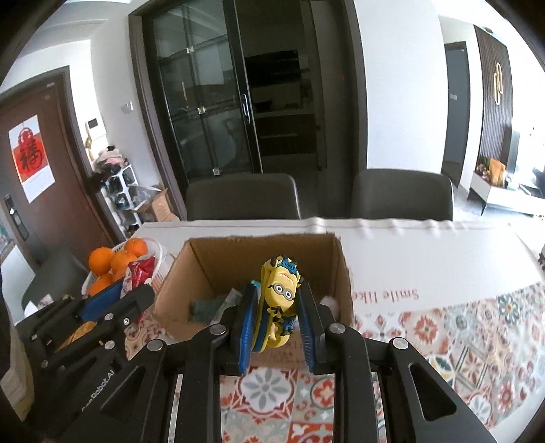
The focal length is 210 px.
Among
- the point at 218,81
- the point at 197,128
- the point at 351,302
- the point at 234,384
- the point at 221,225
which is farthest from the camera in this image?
the point at 197,128

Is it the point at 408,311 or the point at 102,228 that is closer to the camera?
the point at 408,311

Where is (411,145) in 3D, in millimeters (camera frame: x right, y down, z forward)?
(890, -581, 1070)

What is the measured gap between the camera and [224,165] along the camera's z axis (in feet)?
5.010

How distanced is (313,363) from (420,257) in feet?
1.573

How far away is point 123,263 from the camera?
1.186 feet

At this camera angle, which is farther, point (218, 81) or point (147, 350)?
point (218, 81)

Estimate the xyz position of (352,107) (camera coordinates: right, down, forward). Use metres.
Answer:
(0.518, -0.861, 1.161)

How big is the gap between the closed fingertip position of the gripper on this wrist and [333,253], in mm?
191

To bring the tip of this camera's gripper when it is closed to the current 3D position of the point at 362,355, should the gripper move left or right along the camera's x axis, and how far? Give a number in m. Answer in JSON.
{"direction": "right", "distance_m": 0.030}

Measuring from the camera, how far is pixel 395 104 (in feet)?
3.068

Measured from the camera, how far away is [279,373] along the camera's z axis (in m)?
0.276

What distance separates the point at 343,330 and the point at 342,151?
1.577m

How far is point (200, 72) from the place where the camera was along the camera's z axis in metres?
1.076

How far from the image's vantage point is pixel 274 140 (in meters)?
3.007

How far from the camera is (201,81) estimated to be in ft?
3.678

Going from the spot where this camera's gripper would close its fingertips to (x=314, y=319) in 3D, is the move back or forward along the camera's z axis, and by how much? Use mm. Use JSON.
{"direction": "back", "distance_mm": 45}

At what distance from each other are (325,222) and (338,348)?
51.7 centimetres

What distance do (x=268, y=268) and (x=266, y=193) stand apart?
0.506m

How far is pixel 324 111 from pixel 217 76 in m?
0.793

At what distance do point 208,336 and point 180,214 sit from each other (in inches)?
74.48

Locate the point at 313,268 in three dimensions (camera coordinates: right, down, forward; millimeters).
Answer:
(60, 53, 328)

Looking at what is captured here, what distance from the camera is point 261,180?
58.8cm

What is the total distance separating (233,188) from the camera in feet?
2.012

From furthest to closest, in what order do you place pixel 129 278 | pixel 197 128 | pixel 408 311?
pixel 197 128, pixel 408 311, pixel 129 278

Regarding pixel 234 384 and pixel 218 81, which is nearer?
pixel 234 384

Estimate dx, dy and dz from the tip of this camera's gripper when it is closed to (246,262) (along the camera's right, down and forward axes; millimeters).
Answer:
(-48, 8, 207)
